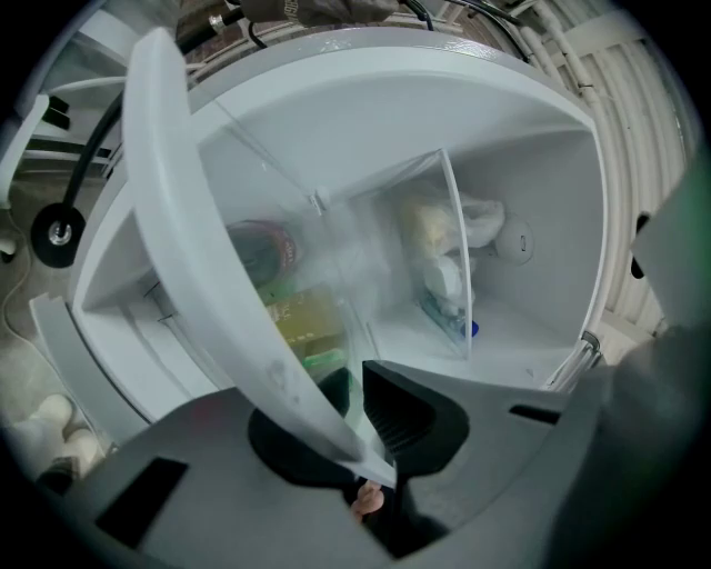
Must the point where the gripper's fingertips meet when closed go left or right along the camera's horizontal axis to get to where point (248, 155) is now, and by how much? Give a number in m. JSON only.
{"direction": "left", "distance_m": 0.097}

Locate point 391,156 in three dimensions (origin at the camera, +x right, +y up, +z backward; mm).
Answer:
(51, 174, -197)

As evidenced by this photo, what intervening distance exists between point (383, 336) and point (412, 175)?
436mm

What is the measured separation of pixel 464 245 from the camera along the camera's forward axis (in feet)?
0.748

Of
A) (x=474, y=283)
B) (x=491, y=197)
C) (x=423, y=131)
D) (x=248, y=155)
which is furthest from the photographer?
(x=474, y=283)

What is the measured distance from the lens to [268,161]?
0.423 ft

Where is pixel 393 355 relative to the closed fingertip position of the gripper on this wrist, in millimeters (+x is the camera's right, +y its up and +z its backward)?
(95, -139, -305)

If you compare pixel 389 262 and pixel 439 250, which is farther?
pixel 389 262

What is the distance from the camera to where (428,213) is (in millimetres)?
324

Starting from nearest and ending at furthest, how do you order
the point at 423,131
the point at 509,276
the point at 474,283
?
the point at 423,131
the point at 509,276
the point at 474,283

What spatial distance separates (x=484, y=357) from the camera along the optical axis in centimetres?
29.9

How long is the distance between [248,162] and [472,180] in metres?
0.455

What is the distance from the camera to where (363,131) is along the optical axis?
13.1 centimetres

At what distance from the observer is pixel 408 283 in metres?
0.554

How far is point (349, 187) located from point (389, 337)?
41.0cm

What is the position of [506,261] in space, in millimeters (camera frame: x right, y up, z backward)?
(396, 54, -350)

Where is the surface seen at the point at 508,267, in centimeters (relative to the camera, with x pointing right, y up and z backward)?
(40.3, 4.0, -34.9)

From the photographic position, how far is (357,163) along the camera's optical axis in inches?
7.94

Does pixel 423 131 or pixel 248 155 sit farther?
pixel 423 131

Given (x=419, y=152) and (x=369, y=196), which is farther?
(x=369, y=196)

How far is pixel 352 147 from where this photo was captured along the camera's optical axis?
156 millimetres

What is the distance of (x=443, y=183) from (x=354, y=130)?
1.094 ft

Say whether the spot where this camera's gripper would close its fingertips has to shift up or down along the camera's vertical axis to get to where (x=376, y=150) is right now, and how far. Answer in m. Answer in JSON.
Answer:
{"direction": "up", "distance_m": 0.216}

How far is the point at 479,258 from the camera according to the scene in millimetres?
447

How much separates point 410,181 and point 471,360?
0.460 meters

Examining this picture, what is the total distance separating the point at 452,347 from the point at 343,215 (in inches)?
17.85

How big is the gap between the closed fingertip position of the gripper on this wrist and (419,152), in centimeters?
26.7
